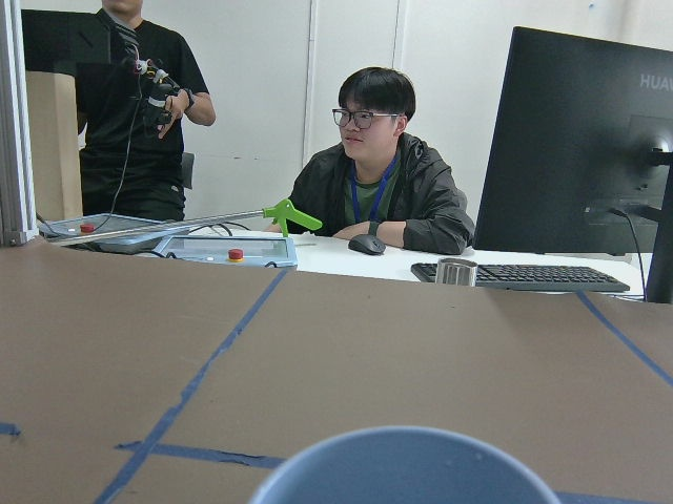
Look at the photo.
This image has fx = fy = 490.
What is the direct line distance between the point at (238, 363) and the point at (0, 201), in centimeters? Around 49.0 centimeters, point to point.
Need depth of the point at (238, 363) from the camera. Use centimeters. I'd say 41.2 centimeters.
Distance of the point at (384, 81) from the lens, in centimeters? 118.5 centimeters, roughly.
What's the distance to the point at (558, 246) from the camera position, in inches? That's 30.0 inches.
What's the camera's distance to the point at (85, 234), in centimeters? I'd estimate 107.5 centimeters.
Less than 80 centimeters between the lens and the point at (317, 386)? yes
